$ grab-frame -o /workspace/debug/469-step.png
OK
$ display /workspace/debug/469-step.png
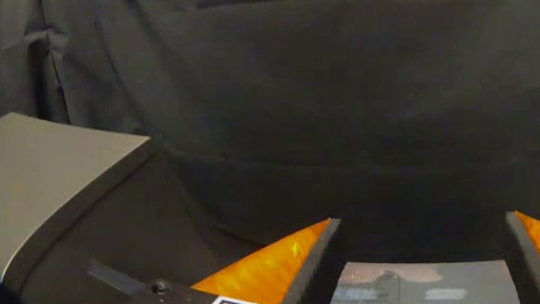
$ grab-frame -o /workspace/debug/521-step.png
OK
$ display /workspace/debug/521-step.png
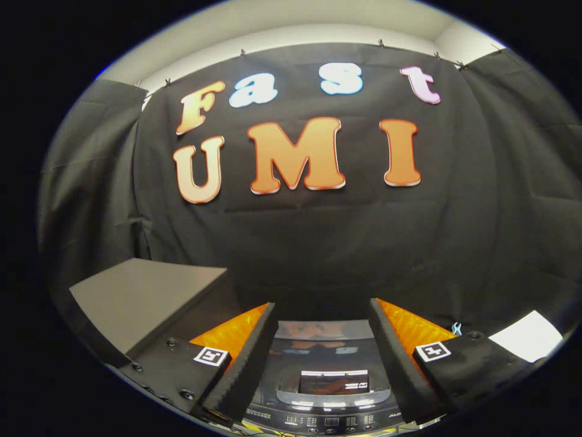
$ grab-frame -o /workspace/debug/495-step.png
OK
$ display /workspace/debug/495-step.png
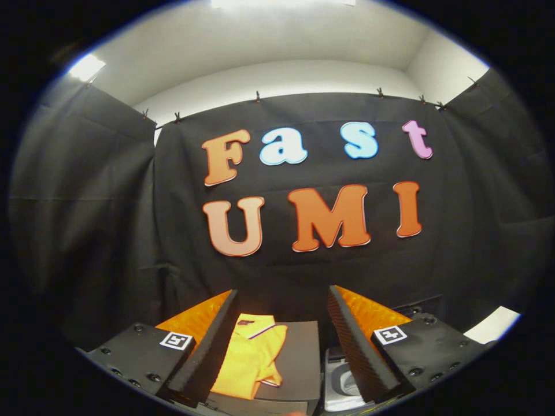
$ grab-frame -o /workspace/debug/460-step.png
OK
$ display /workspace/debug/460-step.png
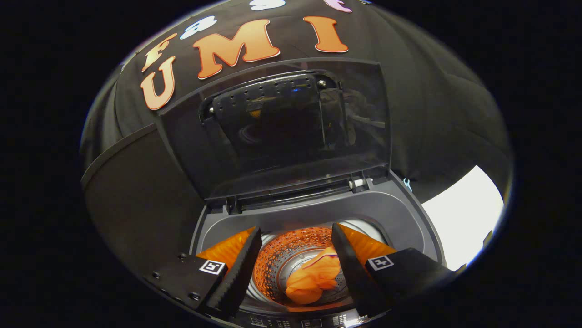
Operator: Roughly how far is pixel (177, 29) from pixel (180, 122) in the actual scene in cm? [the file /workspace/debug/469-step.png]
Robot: 27.1
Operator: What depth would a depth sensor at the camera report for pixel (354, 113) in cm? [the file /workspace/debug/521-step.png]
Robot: 69.3
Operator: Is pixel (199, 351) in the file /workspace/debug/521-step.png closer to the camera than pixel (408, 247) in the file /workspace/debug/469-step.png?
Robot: yes
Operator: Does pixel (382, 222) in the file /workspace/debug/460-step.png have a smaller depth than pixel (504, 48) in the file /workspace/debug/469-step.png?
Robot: yes
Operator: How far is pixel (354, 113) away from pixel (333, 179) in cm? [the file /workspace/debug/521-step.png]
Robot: 34.3
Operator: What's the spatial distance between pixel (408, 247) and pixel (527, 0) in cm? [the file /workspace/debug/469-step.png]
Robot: 75.8
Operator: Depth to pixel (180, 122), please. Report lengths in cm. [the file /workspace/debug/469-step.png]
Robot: 90.3
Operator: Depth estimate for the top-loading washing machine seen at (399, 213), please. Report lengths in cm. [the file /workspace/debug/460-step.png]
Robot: 17.9
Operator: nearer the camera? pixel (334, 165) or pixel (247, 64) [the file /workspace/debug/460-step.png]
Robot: pixel (334, 165)
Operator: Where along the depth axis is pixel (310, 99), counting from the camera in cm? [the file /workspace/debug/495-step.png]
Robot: 100.4
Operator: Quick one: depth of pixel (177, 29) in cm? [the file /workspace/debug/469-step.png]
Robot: 74.5
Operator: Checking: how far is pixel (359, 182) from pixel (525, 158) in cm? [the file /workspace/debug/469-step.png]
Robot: 38.3
